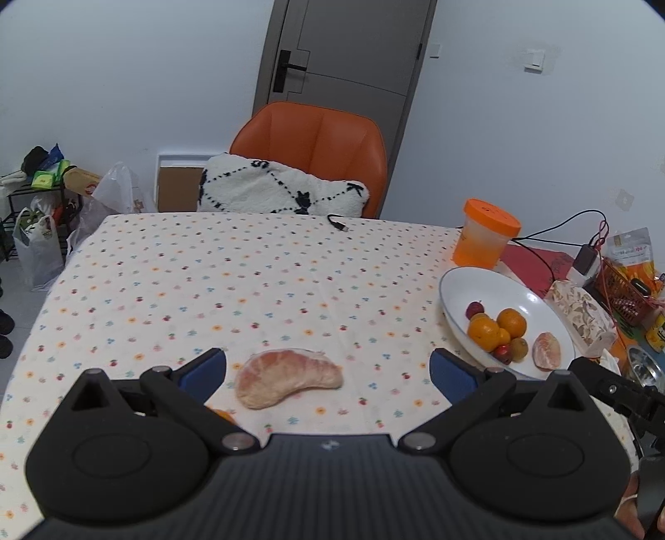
What's the camera depth reading for the peeled pomelo segment seen at (289, 378) (metres)? Use a full sentence.
The z-distance from the camera to the peeled pomelo segment seen at (289, 378) is 0.230 m.
Taking 0.03 m as the threshold, is the point at (543, 392) beyond it from the camera? True or false?
true
I want the one farther from the camera, the point at (233, 319) or the point at (168, 404). Use a full sentence.
In terms of distance to the camera, between the point at (233, 319) and the point at (168, 404) the larger belongs to the point at (233, 319).
From where this photo was taken, how far away is the point at (354, 483) (metres)? Use a full sentence.
The point at (354, 483) is at a depth of 0.048 m.
How far does the camera sit from the point at (506, 292) (metres)? Use a full sentence.
The point at (506, 292) lies at roughly 0.389 m from the camera.
Give me the depth of the point at (470, 50). (in metres) Use a full sentence.
In this image, the depth of the point at (470, 50) is roughly 1.039 m.
How far from the camera would you say the point at (519, 109) is (metres)? Use a full sentence.
By my estimate, the point at (519, 109) is 0.885 m from the camera.
If I drew a straight line from the peeled pomelo segment seen at (289, 378) to the point at (354, 483), how long would it be (metres)? Use a full sentence.
The point at (354, 483) lies at a distance from the peeled pomelo segment seen at (289, 378) of about 0.190 m.
